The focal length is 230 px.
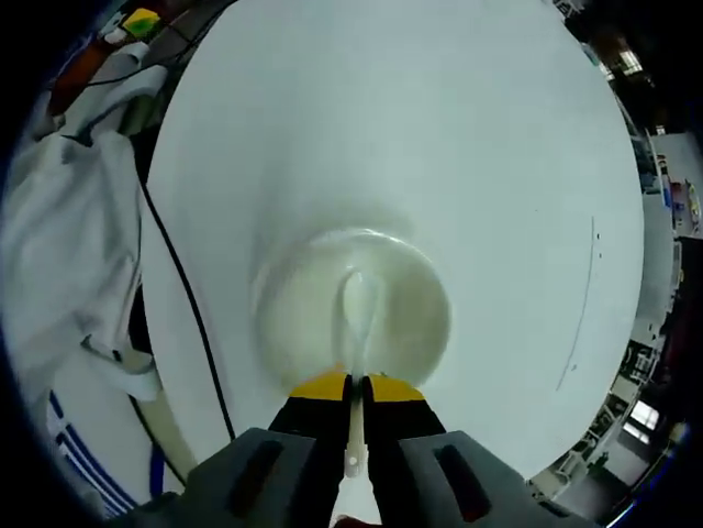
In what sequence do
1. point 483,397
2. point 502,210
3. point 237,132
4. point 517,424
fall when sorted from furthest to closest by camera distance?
point 517,424 → point 483,397 → point 502,210 → point 237,132

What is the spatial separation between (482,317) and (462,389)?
8.4cm

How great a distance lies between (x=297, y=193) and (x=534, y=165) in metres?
0.257

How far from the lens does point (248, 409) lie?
0.176m

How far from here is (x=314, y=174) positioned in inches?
6.41

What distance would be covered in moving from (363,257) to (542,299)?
0.224 meters

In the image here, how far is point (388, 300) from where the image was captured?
17.1 centimetres

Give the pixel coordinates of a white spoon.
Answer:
(355,330)

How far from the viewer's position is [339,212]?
0.554 ft

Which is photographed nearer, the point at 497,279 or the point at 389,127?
the point at 389,127

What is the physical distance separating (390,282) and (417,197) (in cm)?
7.1

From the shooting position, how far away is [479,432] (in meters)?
0.223

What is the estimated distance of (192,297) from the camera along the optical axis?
0.158 m

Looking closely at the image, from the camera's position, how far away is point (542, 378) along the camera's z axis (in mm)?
230

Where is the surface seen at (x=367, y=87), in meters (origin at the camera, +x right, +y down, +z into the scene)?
(0.009, -0.156, 0.159)

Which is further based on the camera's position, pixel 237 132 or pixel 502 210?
pixel 502 210

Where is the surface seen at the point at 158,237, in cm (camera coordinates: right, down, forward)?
(-17.4, -2.5, 14.8)

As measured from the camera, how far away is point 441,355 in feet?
0.635
